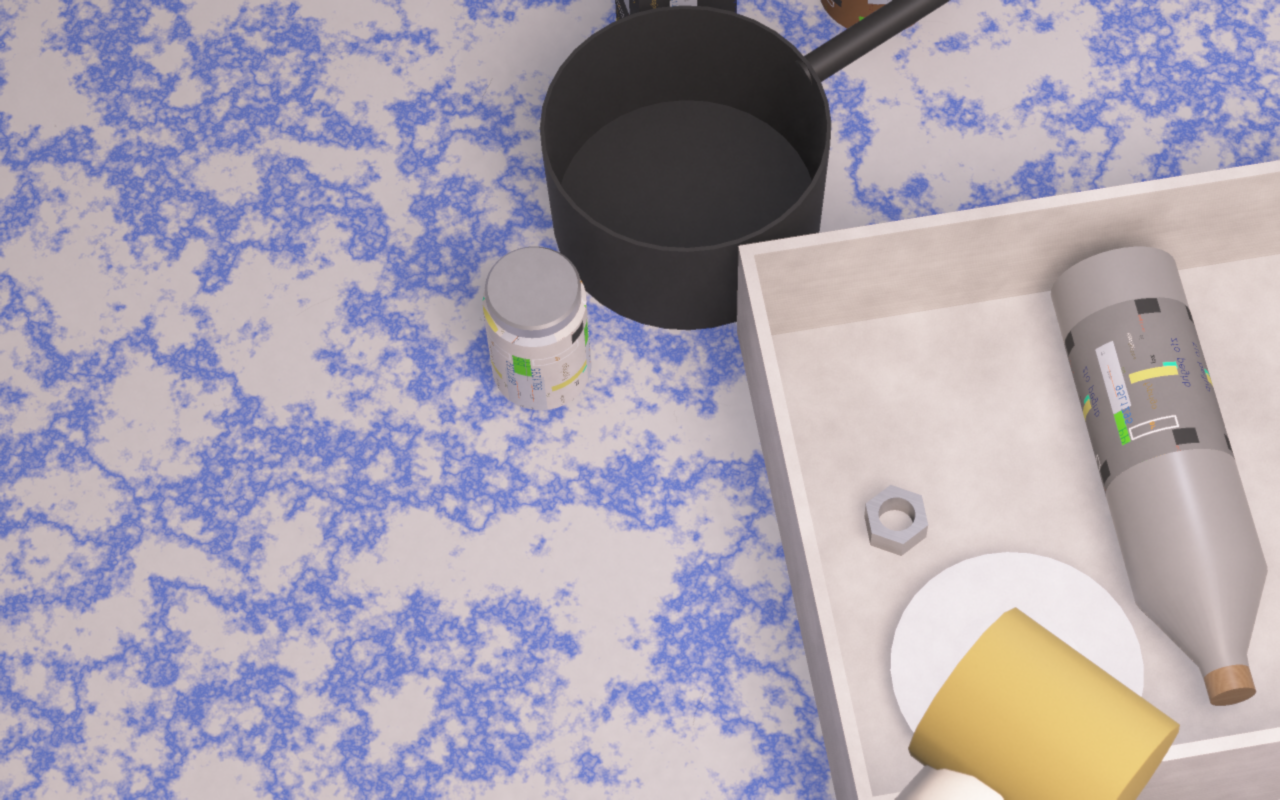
the nut located at <898, 503> camera distance: 1.84 m
range to the pot located at <691, 152>: 1.99 m
the point at <202, 69> minus the point at <1224, 781> depth: 0.33 m
